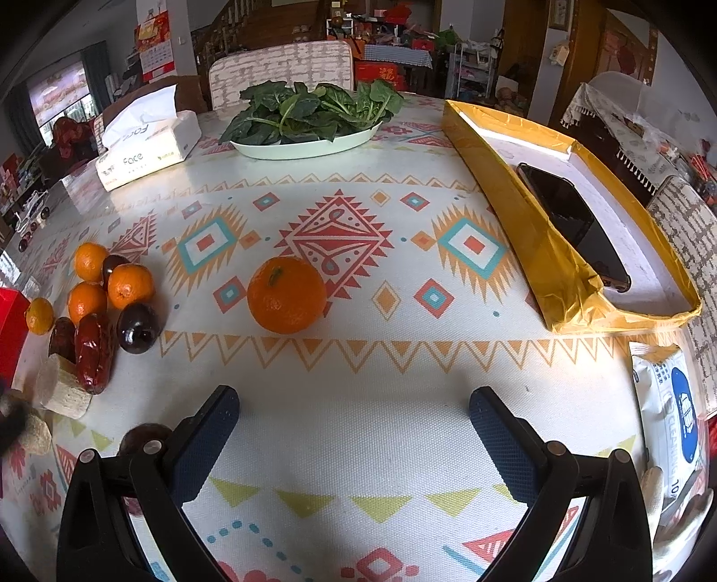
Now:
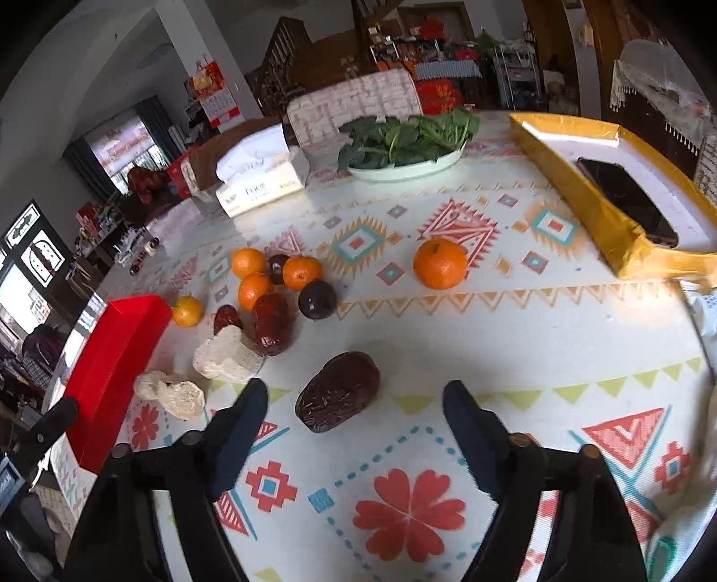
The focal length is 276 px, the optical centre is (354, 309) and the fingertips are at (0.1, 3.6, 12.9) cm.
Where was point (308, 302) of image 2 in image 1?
[125, 332]
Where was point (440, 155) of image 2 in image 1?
[341, 133]
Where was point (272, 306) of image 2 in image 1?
[88, 335]
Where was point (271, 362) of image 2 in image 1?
[97, 402]
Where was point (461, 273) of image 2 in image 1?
[317, 308]
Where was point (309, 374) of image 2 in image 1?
[126, 426]
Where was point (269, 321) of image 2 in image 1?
[87, 353]
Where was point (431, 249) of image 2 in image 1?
[270, 276]
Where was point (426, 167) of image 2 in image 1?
[319, 146]
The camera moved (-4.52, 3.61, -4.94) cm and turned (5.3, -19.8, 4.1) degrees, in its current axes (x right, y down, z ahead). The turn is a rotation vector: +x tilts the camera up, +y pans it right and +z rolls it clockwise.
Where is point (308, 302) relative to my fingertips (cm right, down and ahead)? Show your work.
Same point in image 1: (125, 332)
Lens distortion: too large to triangulate
Depth ≈ 18.8 cm
Right of the camera = (x - centre x) · depth / focal length = (308 - 354) · 18.8 / 276 = -3.1 cm
Down from the camera = (y - centre y) · depth / focal length = (302 - 309) · 18.8 / 276 = -0.5 cm
From the fingertips = (right, down, depth) - fingertips = (-3.1, -0.5, 18.8) - (0.1, 3.6, 12.9) = (-3.2, -4.1, 5.9) cm
If I closed now, would that point be between the fingertips? no
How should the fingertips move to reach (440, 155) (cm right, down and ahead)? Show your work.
Same point in image 1: (341, 133)
Lens distortion: too large to triangulate
Depth ≈ 25.7 cm
Right of the camera ≈ 9.5 cm
Down from the camera ≈ -16.9 cm
From the fingertips = (right, down, depth) - fingertips = (9.5, -16.9, 25.7) - (0.1, 3.6, 12.9) = (9.4, -20.5, 12.8) cm
If I closed now, would that point be between the fingertips? no
